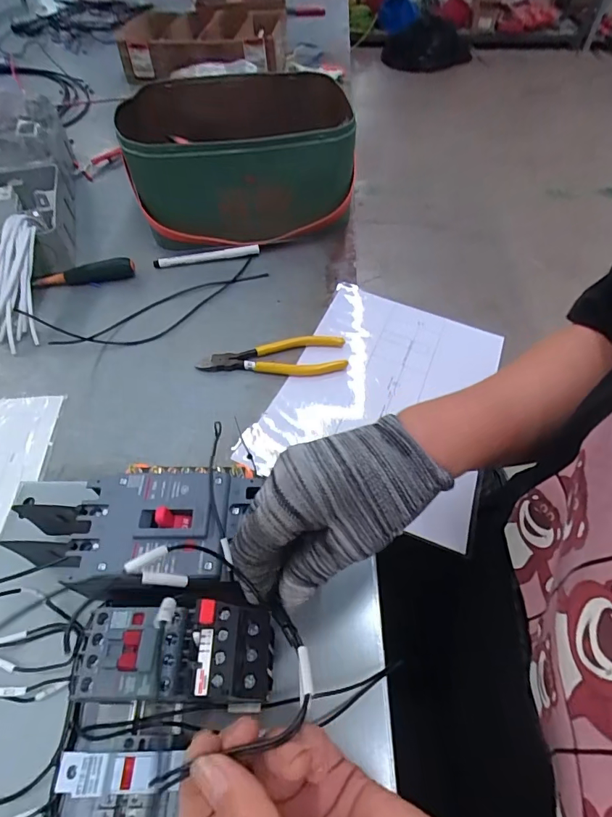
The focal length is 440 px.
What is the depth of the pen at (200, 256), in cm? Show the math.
Edges: (153, 263), (259, 249)
Actual size across the view ≈ 14.8 cm
Size in pixels = √((259 − 153)² + (263 − 249)²) = 107 px
Depth = focal length × actual size / size in pixels = 440 × 14.8 / 107 = 60.9 cm
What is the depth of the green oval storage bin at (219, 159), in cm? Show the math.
Edges: (119, 147), (355, 147)
Actual size across the view ≈ 34.7 cm
Size in pixels = 355 − 119 = 236 px
Depth = focal length × actual size / size in pixels = 440 × 34.7 / 236 = 64.7 cm
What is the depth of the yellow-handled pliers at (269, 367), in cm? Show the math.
Edges: (205, 372), (347, 359)
Actual size across the view ≈ 16.1 cm
Size in pixels = √((347 − 205)² + (372 − 359)²) = 143 px
Depth = focal length × actual size / size in pixels = 440 × 16.1 / 143 = 49.5 cm
